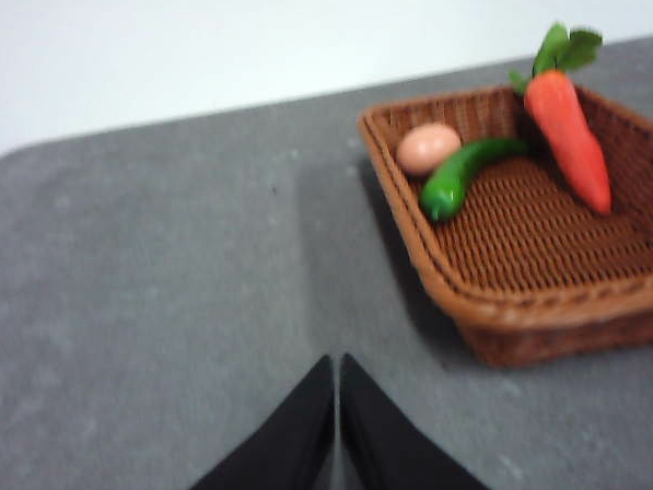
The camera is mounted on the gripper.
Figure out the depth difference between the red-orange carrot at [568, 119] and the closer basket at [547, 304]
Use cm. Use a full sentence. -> The camera's distance to the red-orange carrot at [568, 119] is greater than its distance to the basket at [547, 304] by 18 centimeters.
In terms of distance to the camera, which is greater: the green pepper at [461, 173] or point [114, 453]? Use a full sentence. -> Of the green pepper at [461, 173] and point [114, 453], the more remote from the camera is the green pepper at [461, 173].
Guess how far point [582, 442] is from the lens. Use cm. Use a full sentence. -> The depth of point [582, 442] is 22 centimeters.
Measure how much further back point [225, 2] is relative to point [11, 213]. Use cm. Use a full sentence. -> How much farther point [225, 2] is than point [11, 213] from the camera: 11 centimeters.
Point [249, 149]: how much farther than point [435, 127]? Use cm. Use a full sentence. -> Subtracting the depth of point [435, 127] from that of point [249, 149] gives 14 centimeters.
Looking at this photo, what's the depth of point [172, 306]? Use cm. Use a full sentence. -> From where the picture was taken, point [172, 306] is about 34 centimeters away.
